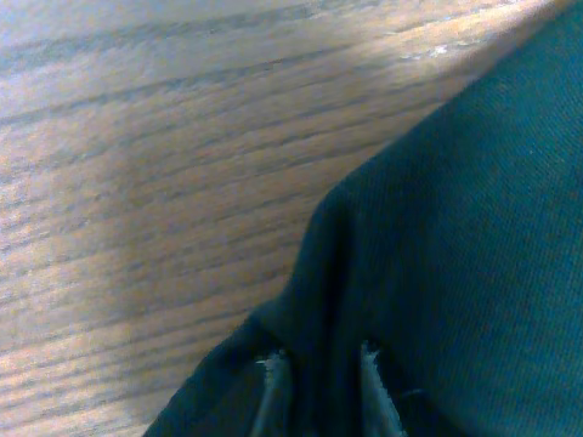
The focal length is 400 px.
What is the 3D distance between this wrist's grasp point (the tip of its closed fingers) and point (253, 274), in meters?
0.026

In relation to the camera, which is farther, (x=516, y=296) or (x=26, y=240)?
(x=26, y=240)

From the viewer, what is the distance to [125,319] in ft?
0.349

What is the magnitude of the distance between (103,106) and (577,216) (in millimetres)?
121

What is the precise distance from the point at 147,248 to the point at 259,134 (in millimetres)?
41

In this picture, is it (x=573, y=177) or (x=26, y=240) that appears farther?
(x=26, y=240)

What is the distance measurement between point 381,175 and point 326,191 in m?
0.014

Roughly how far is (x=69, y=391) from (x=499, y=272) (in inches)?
4.53

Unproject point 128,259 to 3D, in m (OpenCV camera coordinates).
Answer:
(-0.042, 0.011, 0.106)

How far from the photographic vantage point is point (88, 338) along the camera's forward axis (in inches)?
4.26

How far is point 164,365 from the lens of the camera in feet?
0.345

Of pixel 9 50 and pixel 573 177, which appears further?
pixel 9 50

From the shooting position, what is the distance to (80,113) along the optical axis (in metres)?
0.107

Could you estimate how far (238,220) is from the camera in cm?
10.1

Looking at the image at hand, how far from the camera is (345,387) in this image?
92 millimetres

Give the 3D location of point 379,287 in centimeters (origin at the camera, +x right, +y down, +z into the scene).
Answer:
(2.2, 1.7, 9.4)

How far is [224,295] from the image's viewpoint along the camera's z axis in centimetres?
10.2

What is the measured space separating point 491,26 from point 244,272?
8.6 cm

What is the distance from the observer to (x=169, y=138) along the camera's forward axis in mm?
103

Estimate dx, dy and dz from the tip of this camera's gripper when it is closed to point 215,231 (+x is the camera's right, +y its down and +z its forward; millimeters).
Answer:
(-26, -31, 7)

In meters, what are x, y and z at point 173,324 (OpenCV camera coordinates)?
(-0.030, 0.027, 0.105)

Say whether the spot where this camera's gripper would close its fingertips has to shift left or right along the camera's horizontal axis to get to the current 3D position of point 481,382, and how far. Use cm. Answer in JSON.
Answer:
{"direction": "right", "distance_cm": 3.9}

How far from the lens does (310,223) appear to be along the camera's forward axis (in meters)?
0.098

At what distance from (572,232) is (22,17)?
14.9cm
